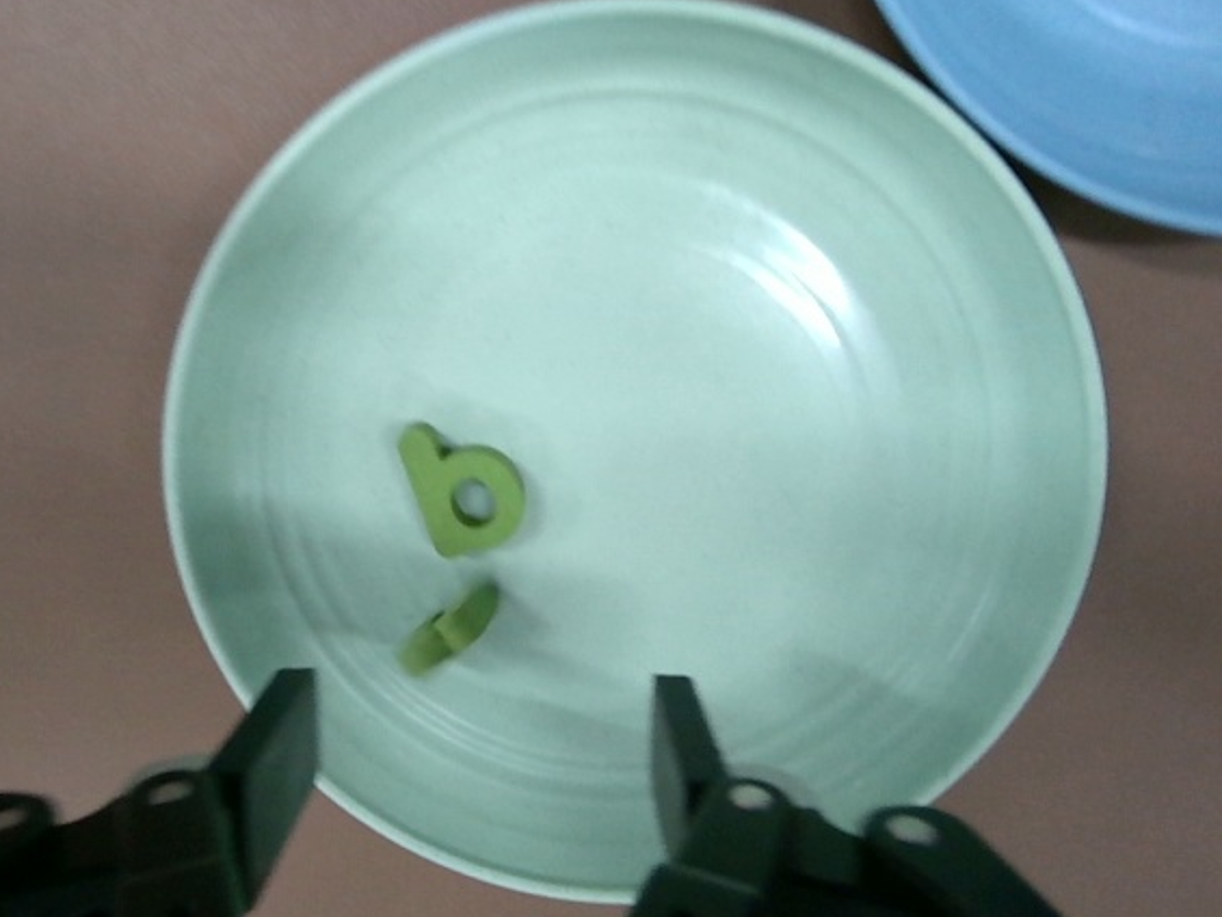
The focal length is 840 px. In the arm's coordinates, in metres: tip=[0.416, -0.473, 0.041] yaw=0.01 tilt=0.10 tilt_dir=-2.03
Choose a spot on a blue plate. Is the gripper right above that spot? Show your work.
Blue plate: at (1060, 9)
Going straight down, the gripper lands at: (503, 636)
Error right in the image ≈ 0.122 m
Error up in the image ≈ 0.141 m
Image right, in the arm's axes = (cos(yaw), sin(yaw)) = (cos(0.01), sin(0.01)) = (1.000, 0.010)
Image up, in the arm's axes = (-sin(yaw), cos(yaw)) = (-0.010, 1.000)
Move = error right × image right + error up × image up = 0.122 × (1.000, 0.010) + 0.141 × (-0.010, 1.000) = (0.121, 0.142) m
Target = tip + move = (0.416, -0.473) + (0.121, 0.142) = (0.537, -0.331) m
Distance to move = √(0.121² + 0.142²) = 0.187 m
Lined up (within 0.02 m)? 0.187 ≥ 0.02, so no
